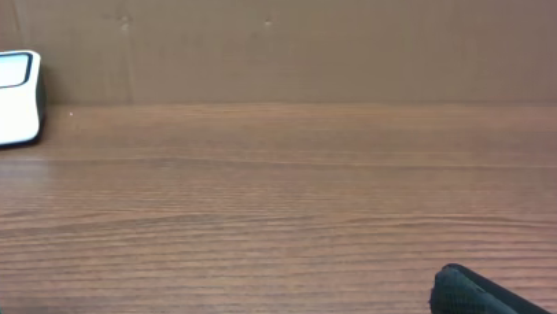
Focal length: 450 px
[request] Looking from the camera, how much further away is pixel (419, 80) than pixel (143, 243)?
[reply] 9.8 in.
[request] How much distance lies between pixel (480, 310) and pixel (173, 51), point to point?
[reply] 21.8 in.
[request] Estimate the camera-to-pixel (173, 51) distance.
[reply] 22.9 in.
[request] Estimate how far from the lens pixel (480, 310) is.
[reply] 3.4 in.
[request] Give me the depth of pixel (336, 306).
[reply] 12.8 in.
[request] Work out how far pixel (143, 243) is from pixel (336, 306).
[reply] 6.4 in.
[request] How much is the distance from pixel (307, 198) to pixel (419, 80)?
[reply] 11.1 in.
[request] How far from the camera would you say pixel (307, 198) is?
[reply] 17.0 in.
